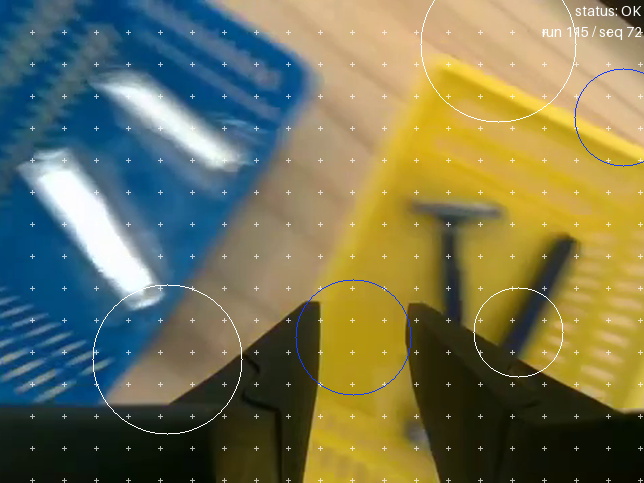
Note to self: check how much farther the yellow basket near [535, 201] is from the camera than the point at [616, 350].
38 mm

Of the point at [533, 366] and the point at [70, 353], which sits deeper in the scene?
the point at [70, 353]

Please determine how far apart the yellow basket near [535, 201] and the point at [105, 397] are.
189 mm

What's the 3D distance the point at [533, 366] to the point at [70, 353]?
181 mm

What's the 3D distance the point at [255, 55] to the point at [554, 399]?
141 mm

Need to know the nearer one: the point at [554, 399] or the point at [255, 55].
the point at [554, 399]

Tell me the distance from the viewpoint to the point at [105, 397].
144 mm

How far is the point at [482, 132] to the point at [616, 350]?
96 mm

